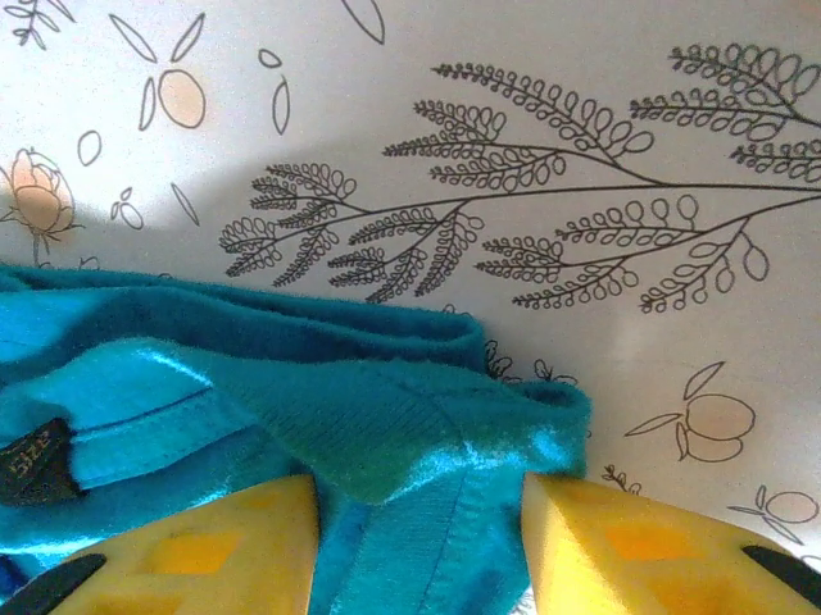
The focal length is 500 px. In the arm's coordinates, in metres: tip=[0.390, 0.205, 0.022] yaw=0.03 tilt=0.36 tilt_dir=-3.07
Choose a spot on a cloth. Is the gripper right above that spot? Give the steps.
Cloth: at (361, 400)
Going straight down, the gripper lands at: (420, 497)
Offset right in the picture ≈ -0.007 m
Offset up in the picture ≈ 0.026 m
Picture right, in the arm's axes = (cos(yaw), sin(yaw)) = (cos(0.03), sin(0.03)) = (1.000, 0.030)
Picture up, in the arm's axes = (-sin(yaw), cos(yaw)) = (-0.030, 1.000)
Move = offset right × picture right + offset up × picture up = -0.007 × (1.000, 0.030) + 0.026 × (-0.030, 1.000) = (-0.008, 0.026) m
Goal = tip + move = (0.390, 0.205) + (-0.008, 0.026) = (0.382, 0.231) m
Length of the move = √((-0.008)² + 0.026²) = 0.027 m
Lined up (within 0.02 m)? 0.027 ≥ 0.02, so no
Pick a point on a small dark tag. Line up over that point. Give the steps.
Small dark tag: at (35, 474)
Going straight down, the gripper lands at: (420, 497)
Offset right in the picture ≈ -0.073 m
Offset up in the picture ≈ 0.002 m
Picture right, in the arm's axes = (cos(yaw), sin(yaw)) = (cos(0.03), sin(0.03)) = (1.000, 0.030)
Picture up, in the arm's axes = (-sin(yaw), cos(yaw)) = (-0.030, 1.000)
Move = offset right × picture right + offset up × picture up = -0.073 × (1.000, 0.030) + 0.002 × (-0.030, 1.000) = (-0.073, 0.000) m
Goal = tip + move = (0.390, 0.205) + (-0.073, 0.000) = (0.317, 0.205) m
Length of the move = √((-0.073)² + 0.000²) = 0.073 m
Already lined up (within 0.02 m)? 0.073 ≥ 0.02, so no
